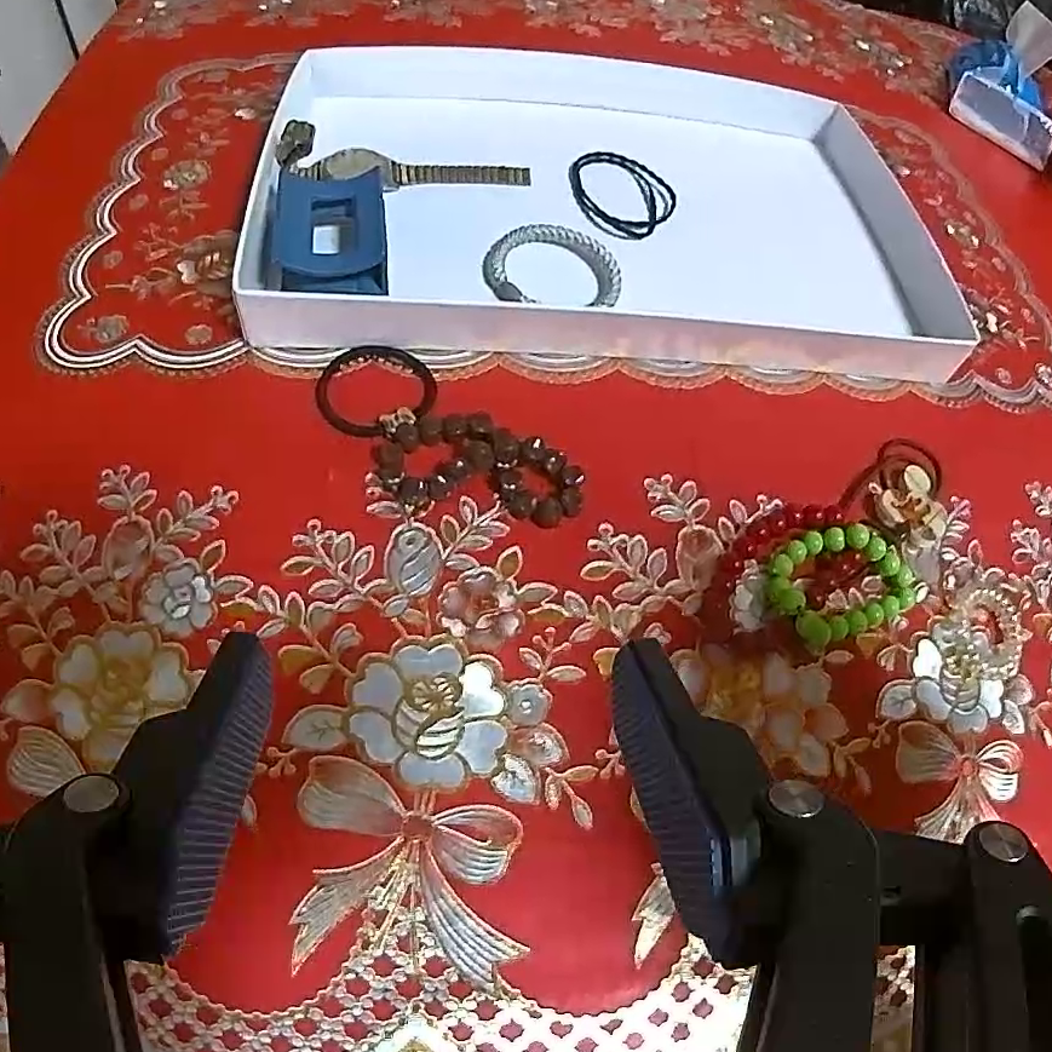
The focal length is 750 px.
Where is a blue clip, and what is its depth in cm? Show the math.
Position in the image: (329, 229)
Endpoints: (268, 232), (385, 232)
Size in pixels = 385 - 268 = 117 px
Actual size ≈ 4.9 cm
Depth = focal length · actual size / size in pixels = 750 · 4.9 / 117 = 31.4 cm
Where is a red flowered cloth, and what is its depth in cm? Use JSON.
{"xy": [437, 994], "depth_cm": 18.2}
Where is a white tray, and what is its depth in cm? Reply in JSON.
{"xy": [794, 251], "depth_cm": 34.7}
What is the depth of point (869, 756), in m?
0.220
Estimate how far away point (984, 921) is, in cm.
5.1
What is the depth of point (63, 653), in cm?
23.2
